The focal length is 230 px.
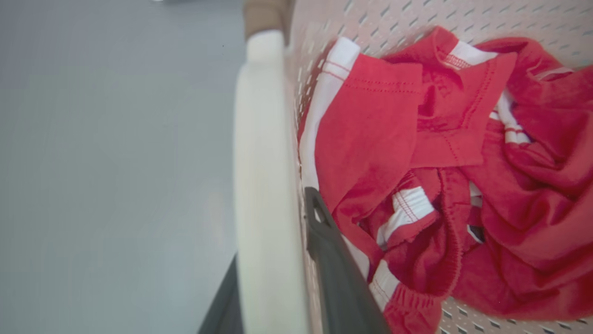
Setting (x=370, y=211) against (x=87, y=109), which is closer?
(x=370, y=211)

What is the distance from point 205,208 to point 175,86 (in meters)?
0.10

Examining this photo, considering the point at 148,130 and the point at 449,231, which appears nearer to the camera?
the point at 449,231

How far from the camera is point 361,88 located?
0.12 metres

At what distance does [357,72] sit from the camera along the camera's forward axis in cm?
11.5

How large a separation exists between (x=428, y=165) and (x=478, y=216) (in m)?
0.07

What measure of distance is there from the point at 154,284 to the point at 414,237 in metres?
0.19

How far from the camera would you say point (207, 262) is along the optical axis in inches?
6.95

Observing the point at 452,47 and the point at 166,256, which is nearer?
the point at 452,47

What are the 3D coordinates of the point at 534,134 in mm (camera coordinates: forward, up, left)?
(140, 28, -157)

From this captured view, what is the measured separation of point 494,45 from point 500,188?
92 millimetres

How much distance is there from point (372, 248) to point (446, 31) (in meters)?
0.14

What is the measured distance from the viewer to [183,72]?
0.19 metres

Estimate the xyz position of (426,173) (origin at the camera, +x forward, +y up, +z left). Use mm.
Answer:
(134, 2, -78)

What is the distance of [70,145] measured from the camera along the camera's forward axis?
0.577 ft

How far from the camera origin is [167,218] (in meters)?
0.17

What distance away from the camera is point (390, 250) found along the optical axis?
0.14 meters

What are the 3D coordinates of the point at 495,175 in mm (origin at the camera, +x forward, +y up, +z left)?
(144, 1, -132)

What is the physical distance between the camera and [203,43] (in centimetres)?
19.0

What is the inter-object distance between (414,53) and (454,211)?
102mm

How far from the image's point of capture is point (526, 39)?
0.13 meters
